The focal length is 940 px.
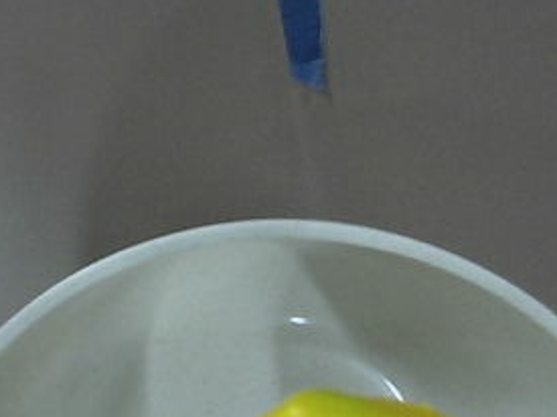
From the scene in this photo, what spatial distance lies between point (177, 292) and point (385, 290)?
52mm

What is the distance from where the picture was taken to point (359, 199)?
23.4 centimetres

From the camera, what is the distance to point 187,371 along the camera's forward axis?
0.238 metres

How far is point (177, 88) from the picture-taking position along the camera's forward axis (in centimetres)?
23.2

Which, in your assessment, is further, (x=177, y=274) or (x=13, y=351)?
(x=177, y=274)

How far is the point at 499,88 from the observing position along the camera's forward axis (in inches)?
8.96

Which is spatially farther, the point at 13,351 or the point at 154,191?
the point at 154,191

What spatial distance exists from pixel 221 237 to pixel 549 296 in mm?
103

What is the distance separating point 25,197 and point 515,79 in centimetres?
12.5

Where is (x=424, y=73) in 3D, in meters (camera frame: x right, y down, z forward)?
(0.035, -0.032, 0.228)

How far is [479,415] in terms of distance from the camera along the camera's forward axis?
24.0 cm

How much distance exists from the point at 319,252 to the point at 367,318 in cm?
2.3

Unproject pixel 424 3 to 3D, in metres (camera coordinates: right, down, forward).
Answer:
(0.035, -0.049, 0.225)

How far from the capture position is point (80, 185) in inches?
9.34

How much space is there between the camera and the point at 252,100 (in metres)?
0.231

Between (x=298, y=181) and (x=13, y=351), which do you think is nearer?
(x=13, y=351)

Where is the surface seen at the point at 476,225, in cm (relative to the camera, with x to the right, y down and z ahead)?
(4.9, 0.4, 23.4)

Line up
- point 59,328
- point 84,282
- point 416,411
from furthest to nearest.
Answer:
1. point 59,328
2. point 84,282
3. point 416,411

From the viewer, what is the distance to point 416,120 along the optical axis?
230 millimetres

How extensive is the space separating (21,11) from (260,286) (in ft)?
0.291

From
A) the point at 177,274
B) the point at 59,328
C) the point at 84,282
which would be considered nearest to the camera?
the point at 84,282

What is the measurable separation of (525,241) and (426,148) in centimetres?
3.4

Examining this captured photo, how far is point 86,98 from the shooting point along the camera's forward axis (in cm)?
23.3
